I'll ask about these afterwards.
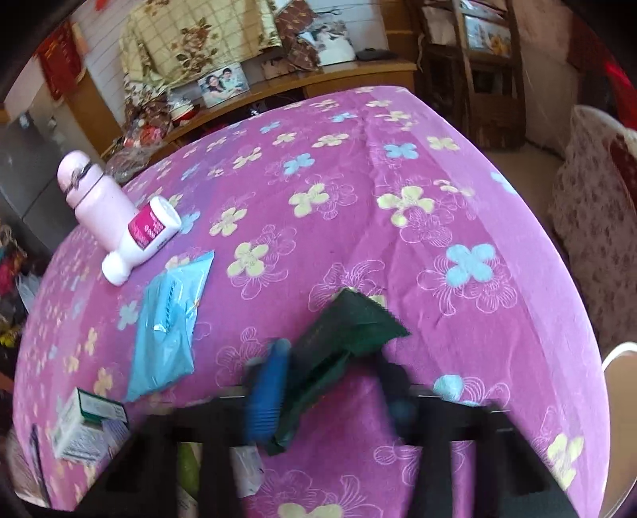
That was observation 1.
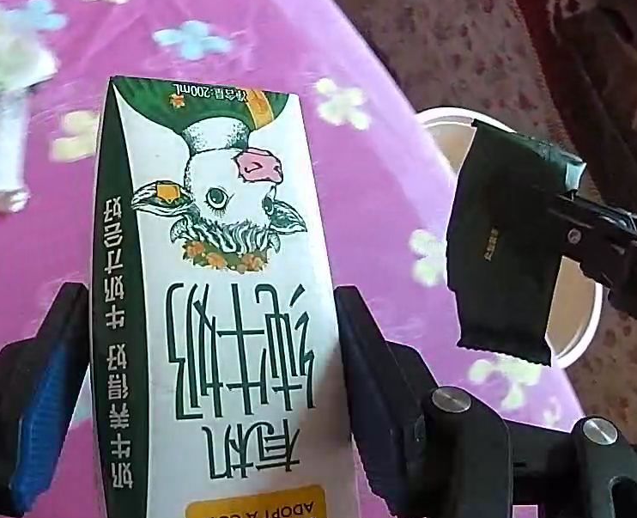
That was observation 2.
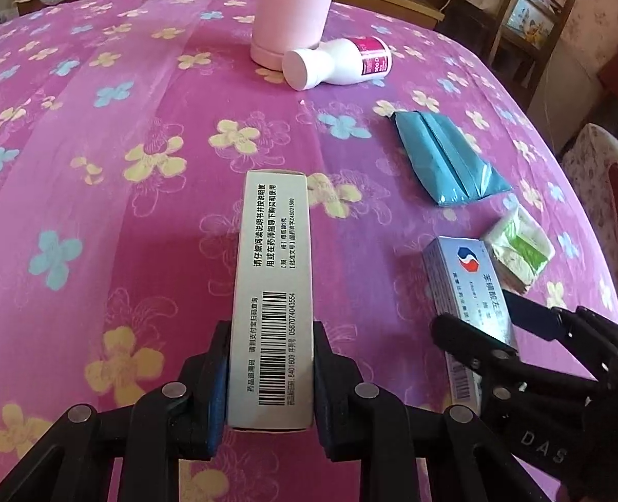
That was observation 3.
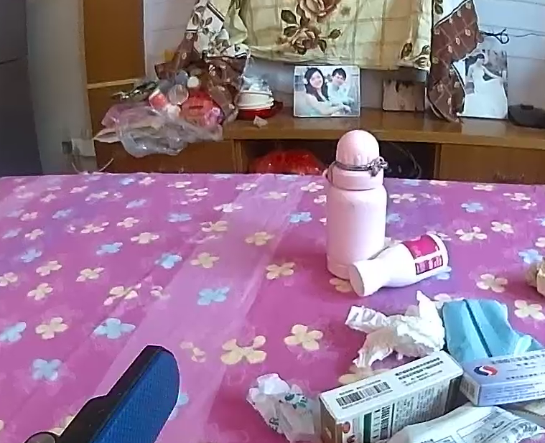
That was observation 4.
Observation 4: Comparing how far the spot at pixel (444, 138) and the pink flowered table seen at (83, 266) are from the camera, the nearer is the pink flowered table seen at (83, 266).
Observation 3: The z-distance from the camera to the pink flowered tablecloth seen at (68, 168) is 16.8 centimeters.
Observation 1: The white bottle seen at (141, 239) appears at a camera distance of 20.4 centimeters.
